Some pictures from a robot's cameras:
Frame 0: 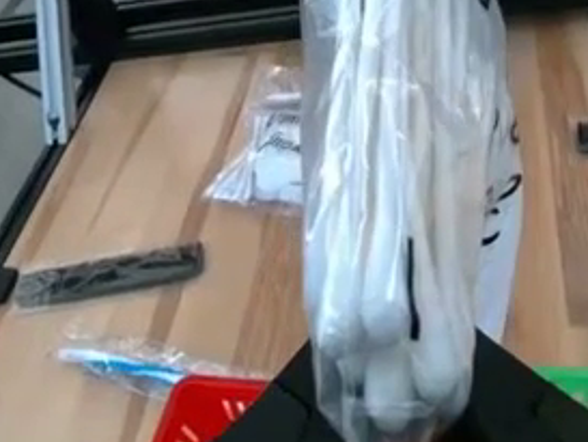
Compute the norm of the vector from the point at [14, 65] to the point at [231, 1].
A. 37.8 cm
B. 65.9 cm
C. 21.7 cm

C.

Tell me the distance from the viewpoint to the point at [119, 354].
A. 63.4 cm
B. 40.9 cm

B.

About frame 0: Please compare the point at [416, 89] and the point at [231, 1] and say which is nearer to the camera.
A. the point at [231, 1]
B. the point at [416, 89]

B.

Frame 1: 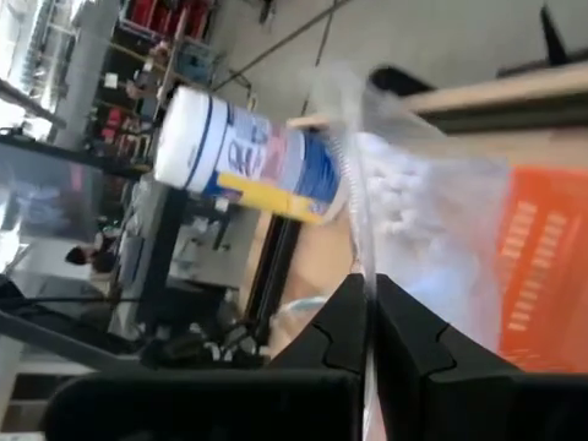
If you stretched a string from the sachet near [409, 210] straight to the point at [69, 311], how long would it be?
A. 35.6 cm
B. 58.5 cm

B.

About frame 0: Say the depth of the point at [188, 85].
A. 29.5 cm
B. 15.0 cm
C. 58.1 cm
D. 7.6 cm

C.

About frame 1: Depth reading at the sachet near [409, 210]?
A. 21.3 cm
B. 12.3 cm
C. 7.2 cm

B.

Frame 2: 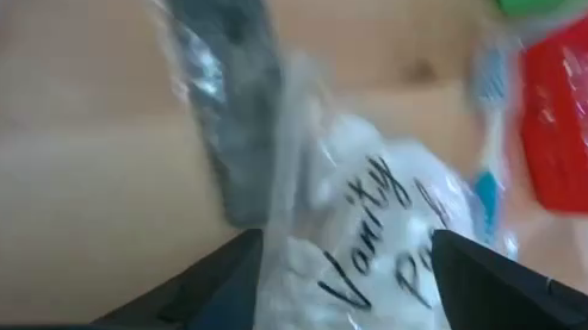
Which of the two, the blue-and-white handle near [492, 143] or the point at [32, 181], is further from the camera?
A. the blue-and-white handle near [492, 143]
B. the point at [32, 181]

A.

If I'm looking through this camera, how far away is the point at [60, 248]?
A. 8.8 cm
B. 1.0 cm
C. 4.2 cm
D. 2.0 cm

A.

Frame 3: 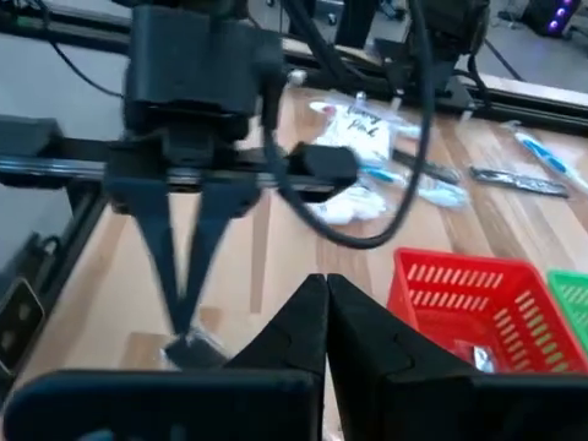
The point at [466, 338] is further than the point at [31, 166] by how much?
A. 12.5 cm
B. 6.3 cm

A.

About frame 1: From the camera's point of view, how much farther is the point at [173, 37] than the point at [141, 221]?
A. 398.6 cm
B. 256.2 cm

A.

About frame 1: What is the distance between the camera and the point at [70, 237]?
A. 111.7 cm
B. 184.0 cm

A.

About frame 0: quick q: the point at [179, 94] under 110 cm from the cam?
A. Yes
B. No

A.

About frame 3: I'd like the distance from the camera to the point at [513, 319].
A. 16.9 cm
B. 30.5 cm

B.

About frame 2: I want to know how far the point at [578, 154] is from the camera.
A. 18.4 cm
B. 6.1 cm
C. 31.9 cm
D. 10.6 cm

A.

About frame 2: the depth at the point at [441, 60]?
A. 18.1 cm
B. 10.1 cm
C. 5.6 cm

A.

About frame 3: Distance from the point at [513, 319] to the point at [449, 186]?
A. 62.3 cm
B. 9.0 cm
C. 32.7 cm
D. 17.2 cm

D.

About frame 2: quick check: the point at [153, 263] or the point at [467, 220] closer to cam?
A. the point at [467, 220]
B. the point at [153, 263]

B.

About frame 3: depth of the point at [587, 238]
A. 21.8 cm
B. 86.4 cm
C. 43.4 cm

C.

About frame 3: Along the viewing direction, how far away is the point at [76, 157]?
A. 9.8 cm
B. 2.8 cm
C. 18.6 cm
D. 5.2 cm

C.

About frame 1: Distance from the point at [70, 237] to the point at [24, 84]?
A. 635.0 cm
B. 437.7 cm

B.

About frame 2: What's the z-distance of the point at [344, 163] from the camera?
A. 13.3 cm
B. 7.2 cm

A.

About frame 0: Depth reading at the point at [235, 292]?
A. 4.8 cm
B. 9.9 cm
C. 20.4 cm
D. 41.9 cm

D.

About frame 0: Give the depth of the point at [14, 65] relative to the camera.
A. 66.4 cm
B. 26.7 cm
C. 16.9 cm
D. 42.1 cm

A.

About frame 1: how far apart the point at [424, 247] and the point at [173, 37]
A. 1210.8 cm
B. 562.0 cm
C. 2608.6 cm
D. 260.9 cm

B.

